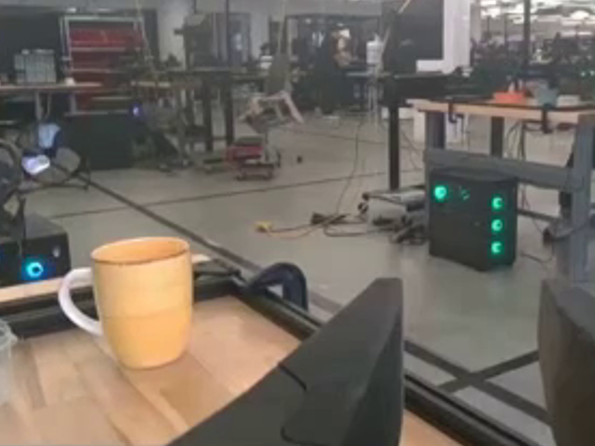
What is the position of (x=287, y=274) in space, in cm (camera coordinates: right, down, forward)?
(-0.8, 5.8, 80.6)

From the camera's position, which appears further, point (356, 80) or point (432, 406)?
point (356, 80)

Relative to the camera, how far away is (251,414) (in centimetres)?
6.7

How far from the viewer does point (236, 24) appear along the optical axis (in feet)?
17.974

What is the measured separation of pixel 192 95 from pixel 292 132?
2.634 ft

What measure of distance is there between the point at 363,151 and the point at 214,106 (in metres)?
1.247

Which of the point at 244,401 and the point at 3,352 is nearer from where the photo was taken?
the point at 244,401

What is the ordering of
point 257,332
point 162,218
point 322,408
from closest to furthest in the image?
point 322,408 < point 257,332 < point 162,218

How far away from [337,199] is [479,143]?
1.092 metres

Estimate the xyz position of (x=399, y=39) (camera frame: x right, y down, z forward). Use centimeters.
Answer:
(67.7, -120.5, 452.8)

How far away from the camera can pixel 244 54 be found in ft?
18.047

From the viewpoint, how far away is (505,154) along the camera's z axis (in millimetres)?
3934

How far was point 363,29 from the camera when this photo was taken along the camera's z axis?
529.7 cm

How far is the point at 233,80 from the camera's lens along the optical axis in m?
5.476

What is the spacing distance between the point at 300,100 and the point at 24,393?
4.962 metres

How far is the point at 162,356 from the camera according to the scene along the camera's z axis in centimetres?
65.9

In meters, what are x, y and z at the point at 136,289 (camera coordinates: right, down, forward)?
(-0.134, 0.057, 0.628)

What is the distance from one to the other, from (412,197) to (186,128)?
2076 millimetres

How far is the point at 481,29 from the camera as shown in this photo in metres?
4.614

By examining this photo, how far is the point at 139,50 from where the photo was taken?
215.16 inches

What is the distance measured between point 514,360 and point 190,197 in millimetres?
2838

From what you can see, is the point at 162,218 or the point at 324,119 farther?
the point at 324,119

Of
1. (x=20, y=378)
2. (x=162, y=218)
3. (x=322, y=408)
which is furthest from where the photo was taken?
(x=162, y=218)
